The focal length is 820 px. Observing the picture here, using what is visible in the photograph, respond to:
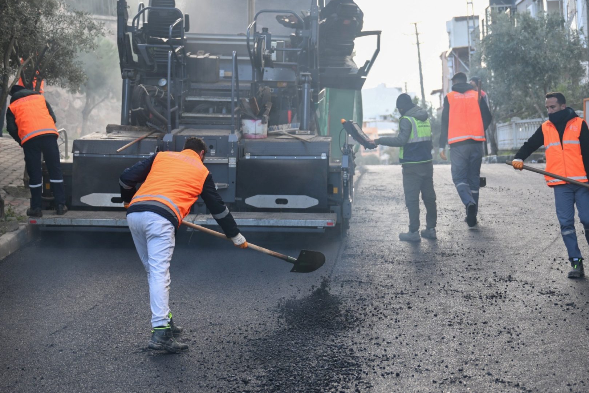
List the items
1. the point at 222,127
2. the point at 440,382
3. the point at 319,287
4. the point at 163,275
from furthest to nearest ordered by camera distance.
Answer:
the point at 222,127, the point at 319,287, the point at 163,275, the point at 440,382

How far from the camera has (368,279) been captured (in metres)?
7.32

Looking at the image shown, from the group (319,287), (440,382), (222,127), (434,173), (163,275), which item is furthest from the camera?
(434,173)

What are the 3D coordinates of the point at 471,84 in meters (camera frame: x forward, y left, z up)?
(11.90, -2.60, 1.64)

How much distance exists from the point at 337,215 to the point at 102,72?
1206 inches

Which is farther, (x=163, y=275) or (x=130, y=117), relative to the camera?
(x=130, y=117)

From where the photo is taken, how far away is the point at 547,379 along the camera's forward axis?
14.6 ft

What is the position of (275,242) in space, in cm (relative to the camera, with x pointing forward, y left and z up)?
(886, 20, -50)

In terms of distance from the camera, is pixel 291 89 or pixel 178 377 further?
pixel 291 89

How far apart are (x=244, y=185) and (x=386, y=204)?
14.5ft

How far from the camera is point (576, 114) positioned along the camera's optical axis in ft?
25.5

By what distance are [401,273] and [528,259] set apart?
1.43 m

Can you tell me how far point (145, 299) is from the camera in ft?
21.8

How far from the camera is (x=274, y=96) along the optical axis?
30.7 ft

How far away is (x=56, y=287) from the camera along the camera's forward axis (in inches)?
278

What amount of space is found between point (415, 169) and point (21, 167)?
7.16 meters

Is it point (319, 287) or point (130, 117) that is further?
point (130, 117)

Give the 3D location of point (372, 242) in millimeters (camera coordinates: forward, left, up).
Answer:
(9172, -878, -513)

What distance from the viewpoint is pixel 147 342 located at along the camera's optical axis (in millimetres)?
5463

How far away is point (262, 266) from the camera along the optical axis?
25.9ft

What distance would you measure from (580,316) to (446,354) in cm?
135

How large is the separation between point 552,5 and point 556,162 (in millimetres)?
31286

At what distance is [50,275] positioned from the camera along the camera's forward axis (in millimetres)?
7561
